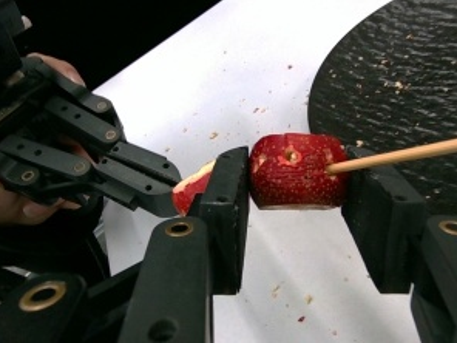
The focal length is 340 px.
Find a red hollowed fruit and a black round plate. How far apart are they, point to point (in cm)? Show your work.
Red hollowed fruit: pixel (291, 156), depth ≈ 9.1 cm
Black round plate: pixel (425, 73), depth ≈ 21.1 cm
Gap across the image ≈ 10.6 cm
Depth gap = 21.1 - 9.1 = 12.0 cm
Total distance = √(gap across the image² + depth gap²) = √(10.6² + 12.0²) = 16.0 cm
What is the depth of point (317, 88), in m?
0.228
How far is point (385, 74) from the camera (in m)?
0.223
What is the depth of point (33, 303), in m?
0.052
